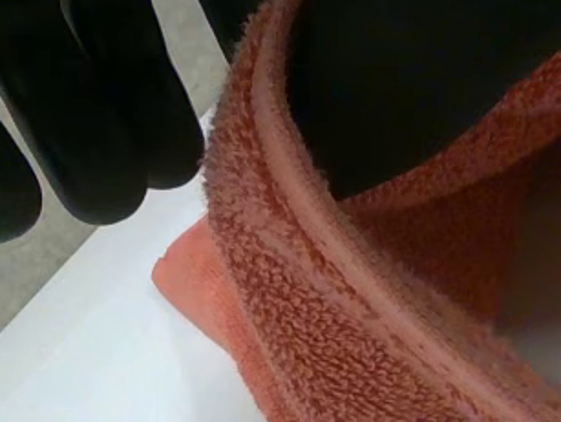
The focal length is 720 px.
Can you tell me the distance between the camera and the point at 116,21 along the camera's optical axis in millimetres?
134

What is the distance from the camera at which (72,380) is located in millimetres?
415

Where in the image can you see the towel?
(364, 391)

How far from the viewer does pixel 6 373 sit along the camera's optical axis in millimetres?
524

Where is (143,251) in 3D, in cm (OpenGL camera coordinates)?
(-9.7, -2.8, -49.7)

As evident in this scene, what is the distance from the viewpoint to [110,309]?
1.502 feet

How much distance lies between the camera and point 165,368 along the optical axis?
1.120ft

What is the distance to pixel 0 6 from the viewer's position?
11.8cm

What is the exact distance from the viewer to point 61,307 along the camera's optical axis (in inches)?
21.38

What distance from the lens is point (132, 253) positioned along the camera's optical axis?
1.676ft
